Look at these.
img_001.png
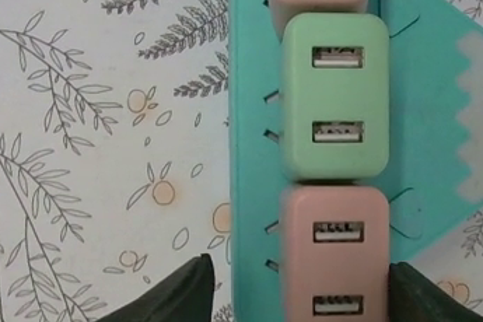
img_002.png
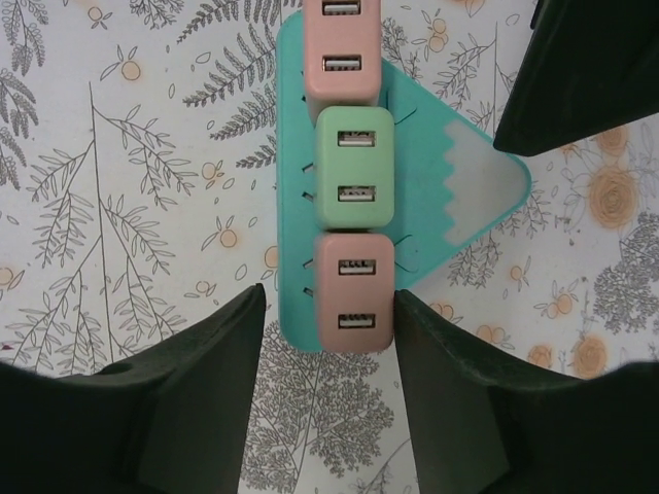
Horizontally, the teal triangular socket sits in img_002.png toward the right.
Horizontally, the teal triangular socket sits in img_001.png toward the right.
